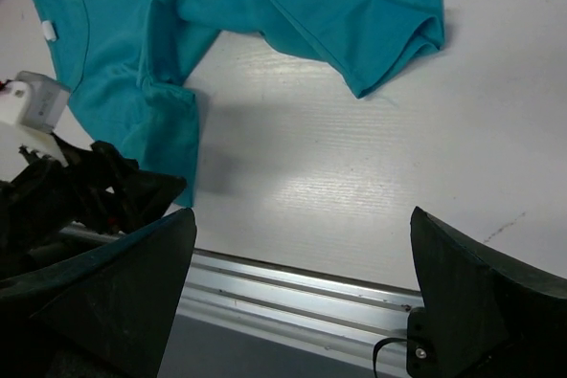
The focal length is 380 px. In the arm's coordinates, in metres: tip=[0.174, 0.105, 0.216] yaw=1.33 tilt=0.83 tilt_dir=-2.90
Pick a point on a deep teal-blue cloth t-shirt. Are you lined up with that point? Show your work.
Deep teal-blue cloth t-shirt: pixel (137, 11)
Spot straight below the gripper: (417, 157)
Error right in the picture ≈ -0.328 m
Error up in the picture ≈ 0.156 m
Picture right, in the arm's axes = (cos(yaw), sin(yaw)) = (cos(1.33), sin(1.33)) = (0.238, 0.971)
Picture up, in the arm's axes = (-sin(yaw), cos(yaw)) = (-0.971, 0.238)
Move = error right × picture right + error up × picture up = -0.328 × (0.238, 0.971) + 0.156 × (-0.971, 0.238) = (-0.230, -0.281) m
New position = tip + move = (0.174, 0.105) + (-0.230, -0.281) = (-0.056, -0.176) m
Length of the move = √((-0.230)² + (-0.281)²) = 0.363 m
Lined up (within 0.02 m)? 0.363 ≥ 0.02, so no
